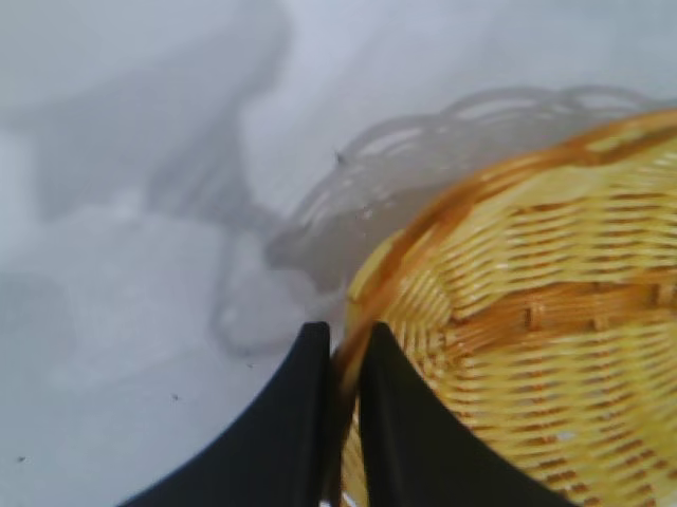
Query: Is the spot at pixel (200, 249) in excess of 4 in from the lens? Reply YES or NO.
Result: YES
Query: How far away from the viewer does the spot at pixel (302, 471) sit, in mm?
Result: Around 68 mm
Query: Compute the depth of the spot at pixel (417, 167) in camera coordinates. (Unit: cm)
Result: Around 15.5 cm
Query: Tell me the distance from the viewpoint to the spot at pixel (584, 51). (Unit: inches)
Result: Around 6.1 in
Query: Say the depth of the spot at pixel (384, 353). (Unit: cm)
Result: Around 10.4 cm
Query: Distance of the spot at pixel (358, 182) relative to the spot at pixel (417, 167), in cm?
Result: Around 1.8 cm
